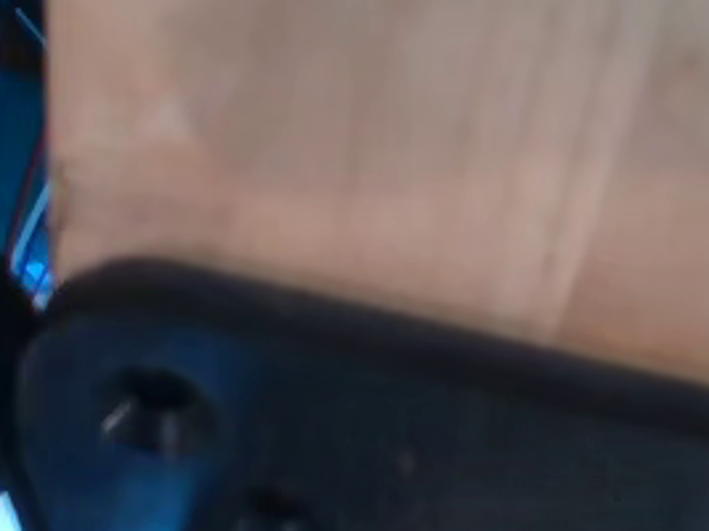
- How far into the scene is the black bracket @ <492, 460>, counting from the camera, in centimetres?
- ~13.3 centimetres
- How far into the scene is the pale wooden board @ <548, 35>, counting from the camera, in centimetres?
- ~11.1 centimetres
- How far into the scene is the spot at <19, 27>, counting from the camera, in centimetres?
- ~112.6 centimetres
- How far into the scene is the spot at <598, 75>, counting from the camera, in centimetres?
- ~11.2 centimetres
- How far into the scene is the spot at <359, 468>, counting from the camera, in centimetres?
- ~13.7 centimetres
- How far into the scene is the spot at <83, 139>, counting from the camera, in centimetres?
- ~12.4 centimetres
